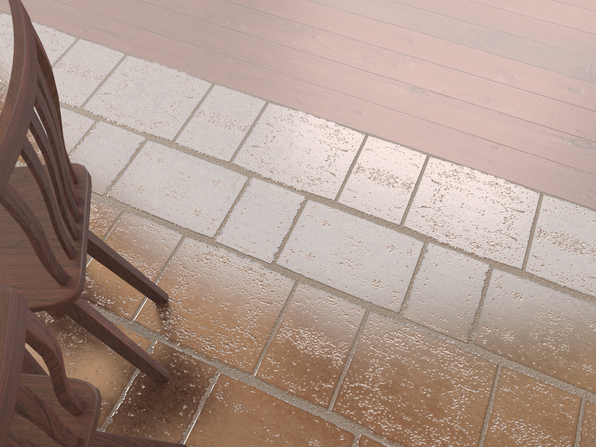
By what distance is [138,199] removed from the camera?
2.26 m

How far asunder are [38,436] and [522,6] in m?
3.07

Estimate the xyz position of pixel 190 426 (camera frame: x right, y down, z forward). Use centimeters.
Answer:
(-37, 71, 180)

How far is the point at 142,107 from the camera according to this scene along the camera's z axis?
252 centimetres

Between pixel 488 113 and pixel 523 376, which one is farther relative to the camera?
pixel 488 113

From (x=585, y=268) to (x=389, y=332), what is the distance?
866mm

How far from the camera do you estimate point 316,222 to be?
221 centimetres

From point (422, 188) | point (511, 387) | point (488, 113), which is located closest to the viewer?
point (511, 387)

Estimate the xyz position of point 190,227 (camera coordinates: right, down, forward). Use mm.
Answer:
(-458, 19, 2191)

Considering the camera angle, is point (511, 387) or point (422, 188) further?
point (422, 188)

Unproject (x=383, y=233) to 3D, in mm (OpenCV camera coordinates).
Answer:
(363, 41, 2181)

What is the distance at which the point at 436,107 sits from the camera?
8.28 ft

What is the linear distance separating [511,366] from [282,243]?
0.99m

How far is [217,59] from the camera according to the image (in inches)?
106

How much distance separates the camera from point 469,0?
2.92 meters

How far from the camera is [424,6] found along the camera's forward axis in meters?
2.90

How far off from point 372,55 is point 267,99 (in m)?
0.62

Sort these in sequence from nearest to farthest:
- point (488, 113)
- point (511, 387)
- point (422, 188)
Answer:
point (511, 387)
point (422, 188)
point (488, 113)

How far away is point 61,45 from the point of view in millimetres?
2736

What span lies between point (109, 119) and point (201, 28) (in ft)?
2.46

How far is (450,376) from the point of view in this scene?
6.18 feet

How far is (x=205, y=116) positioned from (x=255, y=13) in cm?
78

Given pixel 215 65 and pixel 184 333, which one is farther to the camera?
pixel 215 65
